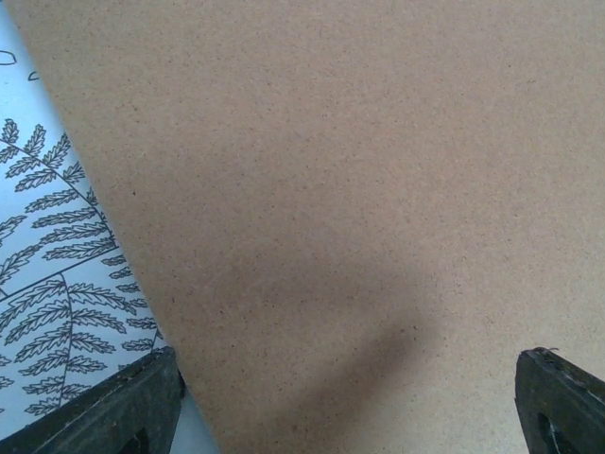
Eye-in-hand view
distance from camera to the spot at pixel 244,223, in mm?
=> The spot at pixel 244,223 sits about 109mm away.
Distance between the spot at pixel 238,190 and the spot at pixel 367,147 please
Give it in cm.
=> Around 3.9cm.
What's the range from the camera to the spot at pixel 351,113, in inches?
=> Its depth is about 4.7in.
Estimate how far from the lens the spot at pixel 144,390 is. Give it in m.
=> I'd say 0.082m.
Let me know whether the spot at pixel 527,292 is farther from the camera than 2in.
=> Yes
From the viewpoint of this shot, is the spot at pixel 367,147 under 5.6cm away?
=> No
